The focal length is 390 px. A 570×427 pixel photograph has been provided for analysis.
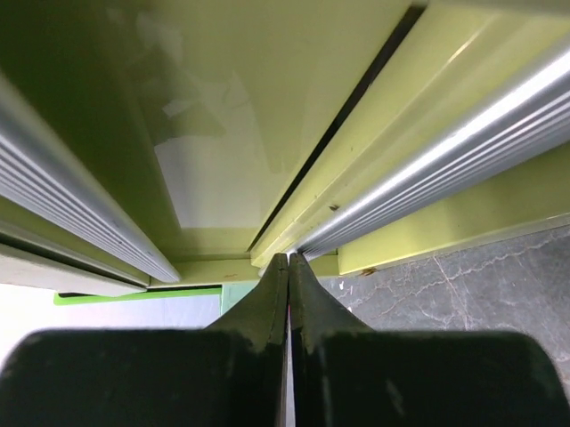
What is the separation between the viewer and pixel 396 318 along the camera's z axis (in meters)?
0.226

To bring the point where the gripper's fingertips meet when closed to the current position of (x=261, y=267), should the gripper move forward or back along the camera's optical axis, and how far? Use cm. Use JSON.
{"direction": "forward", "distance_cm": 10.4}

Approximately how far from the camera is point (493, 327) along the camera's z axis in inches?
5.80

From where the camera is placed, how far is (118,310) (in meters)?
0.818

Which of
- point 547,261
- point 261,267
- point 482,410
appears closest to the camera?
point 482,410

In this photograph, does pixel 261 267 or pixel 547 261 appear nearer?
pixel 547 261

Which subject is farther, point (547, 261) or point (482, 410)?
point (547, 261)

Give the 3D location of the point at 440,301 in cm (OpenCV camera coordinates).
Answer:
(7.5, 4.2, 18.2)

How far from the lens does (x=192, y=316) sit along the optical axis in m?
0.845

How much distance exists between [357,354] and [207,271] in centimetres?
24.1

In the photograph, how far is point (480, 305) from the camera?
15.5cm

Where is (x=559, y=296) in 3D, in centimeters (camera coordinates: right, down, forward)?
(8.7, 2.6, 11.9)

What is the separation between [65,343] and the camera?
3.4cm

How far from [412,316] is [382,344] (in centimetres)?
19.0

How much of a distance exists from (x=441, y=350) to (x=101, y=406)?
1.11 inches

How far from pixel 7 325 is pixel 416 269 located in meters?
0.860

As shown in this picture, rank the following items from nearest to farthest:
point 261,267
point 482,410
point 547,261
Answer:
point 482,410, point 547,261, point 261,267

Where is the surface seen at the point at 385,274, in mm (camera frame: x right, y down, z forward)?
(63, 38, 239)

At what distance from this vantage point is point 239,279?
262 mm

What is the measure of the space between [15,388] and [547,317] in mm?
143

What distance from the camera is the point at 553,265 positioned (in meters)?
0.120

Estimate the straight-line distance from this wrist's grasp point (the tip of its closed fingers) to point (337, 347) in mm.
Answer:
117

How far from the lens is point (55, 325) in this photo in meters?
0.786

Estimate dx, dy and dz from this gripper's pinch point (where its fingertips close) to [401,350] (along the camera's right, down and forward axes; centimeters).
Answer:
(0.8, -0.5, -11.7)

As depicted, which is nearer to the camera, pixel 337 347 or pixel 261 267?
pixel 337 347

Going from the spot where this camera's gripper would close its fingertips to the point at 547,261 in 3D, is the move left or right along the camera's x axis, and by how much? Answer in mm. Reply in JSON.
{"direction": "right", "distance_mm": 84}

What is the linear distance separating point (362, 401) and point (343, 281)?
290 millimetres
